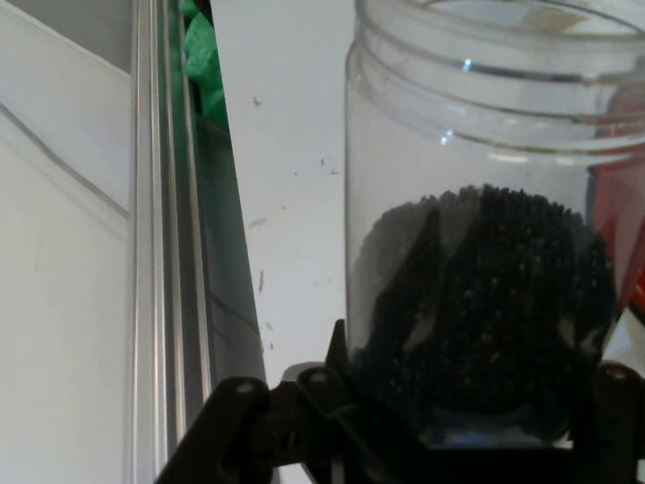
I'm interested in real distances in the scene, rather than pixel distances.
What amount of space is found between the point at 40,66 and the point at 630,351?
0.716m

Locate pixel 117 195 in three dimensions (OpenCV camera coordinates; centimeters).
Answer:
(-23.8, -5.4, 70.8)

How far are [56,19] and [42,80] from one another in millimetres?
128

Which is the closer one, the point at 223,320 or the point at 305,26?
the point at 305,26

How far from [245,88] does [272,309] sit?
0.245 metres

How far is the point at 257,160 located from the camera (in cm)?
52.3

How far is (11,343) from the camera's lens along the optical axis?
20.80 inches

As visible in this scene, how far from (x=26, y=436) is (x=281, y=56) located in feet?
1.265

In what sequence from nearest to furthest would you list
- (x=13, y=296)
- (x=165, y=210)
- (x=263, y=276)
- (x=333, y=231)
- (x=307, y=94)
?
(x=333, y=231), (x=263, y=276), (x=307, y=94), (x=13, y=296), (x=165, y=210)

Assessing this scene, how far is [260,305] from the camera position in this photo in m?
0.450

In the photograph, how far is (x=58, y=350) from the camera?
55.5 centimetres

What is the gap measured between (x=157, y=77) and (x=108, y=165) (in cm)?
14.8

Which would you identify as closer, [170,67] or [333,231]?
[333,231]

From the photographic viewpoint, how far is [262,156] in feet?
1.705

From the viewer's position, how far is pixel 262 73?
56.9 centimetres

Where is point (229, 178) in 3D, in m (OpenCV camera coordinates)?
(-0.126, -0.084, 0.819)

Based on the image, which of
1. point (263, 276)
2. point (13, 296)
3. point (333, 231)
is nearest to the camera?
point (333, 231)

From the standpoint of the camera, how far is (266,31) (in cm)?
59.3

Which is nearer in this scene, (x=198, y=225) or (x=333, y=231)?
(x=333, y=231)

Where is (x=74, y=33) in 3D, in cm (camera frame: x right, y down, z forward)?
(-33.0, -27.6, 81.5)

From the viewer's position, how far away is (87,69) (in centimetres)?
79.8

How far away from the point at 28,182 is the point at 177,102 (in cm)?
22.7

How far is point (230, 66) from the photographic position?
0.623 metres
